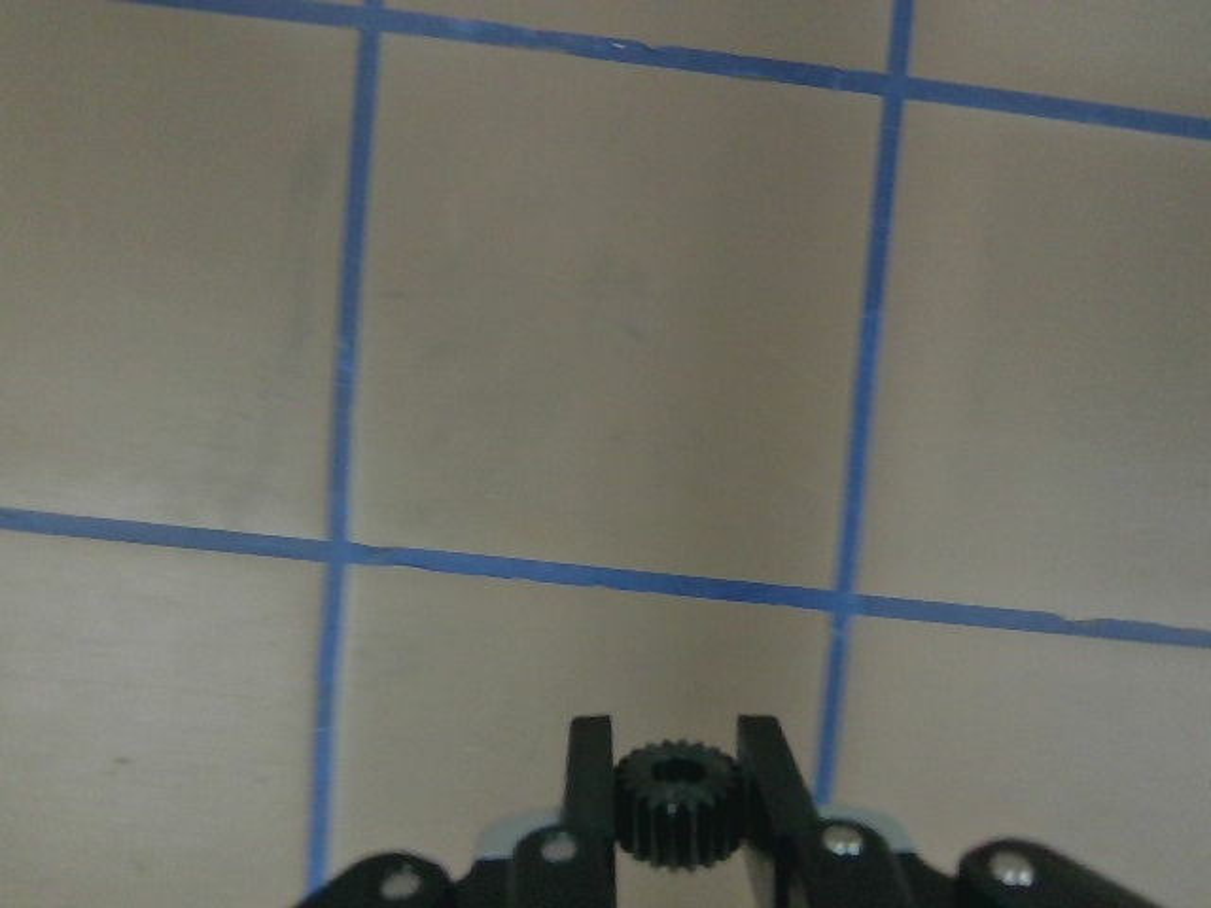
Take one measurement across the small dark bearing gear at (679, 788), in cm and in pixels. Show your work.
Real size ≈ 2.0 cm
Edges: (679, 742), (679, 867)
Apparent size = 867 - 742 = 125 px
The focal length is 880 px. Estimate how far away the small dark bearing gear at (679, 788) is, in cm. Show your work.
Distance = focal length * real size / apparent size = 880 * 2.0 / 125 = 14.1 cm
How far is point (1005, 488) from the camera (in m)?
0.417
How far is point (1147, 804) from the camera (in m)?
0.432
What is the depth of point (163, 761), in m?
0.414
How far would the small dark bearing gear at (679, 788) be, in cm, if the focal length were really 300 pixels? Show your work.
Distance = focal length * real size / apparent size = 300 * 2.0 / 125 = 4.8 cm
